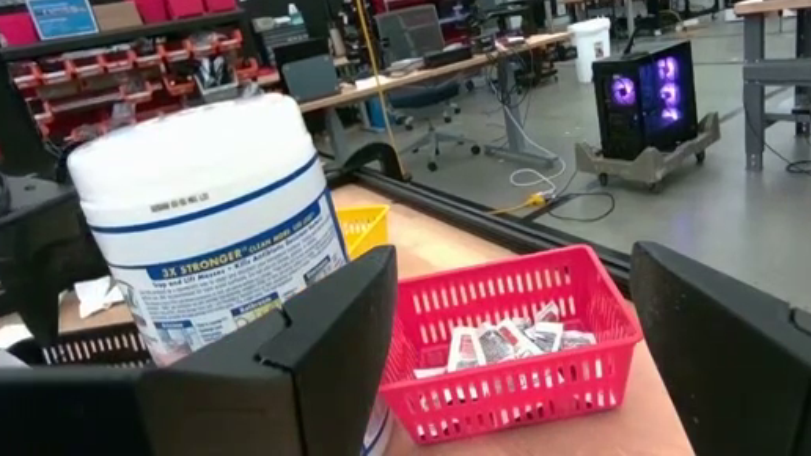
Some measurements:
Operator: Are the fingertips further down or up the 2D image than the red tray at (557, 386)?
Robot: up
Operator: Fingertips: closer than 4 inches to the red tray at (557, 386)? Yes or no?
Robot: no
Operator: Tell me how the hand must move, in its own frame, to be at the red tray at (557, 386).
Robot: right: 1.8 inches; down: 6.5 inches; forward: 5.5 inches
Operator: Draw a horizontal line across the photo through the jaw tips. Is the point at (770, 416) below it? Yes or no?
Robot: yes
